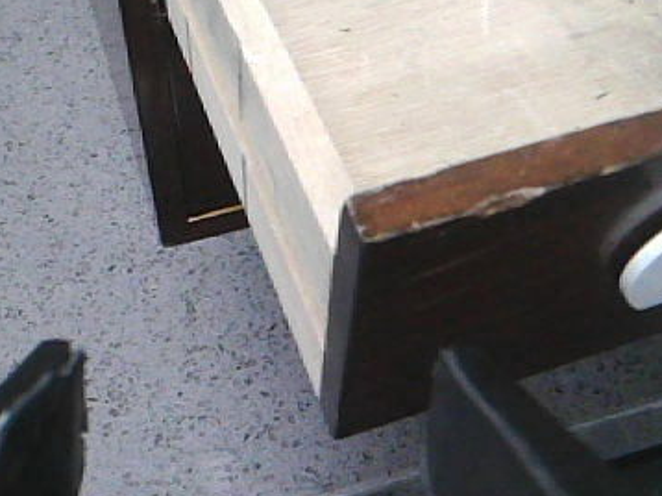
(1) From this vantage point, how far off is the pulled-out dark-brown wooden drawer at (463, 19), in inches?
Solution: 10.9in
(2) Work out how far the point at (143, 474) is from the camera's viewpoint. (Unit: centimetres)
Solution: 31.3cm
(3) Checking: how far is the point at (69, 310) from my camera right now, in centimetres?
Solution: 34.9cm
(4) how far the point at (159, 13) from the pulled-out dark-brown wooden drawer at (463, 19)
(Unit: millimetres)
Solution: 94mm
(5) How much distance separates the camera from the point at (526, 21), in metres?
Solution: 0.279m
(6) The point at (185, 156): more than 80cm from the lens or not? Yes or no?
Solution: no
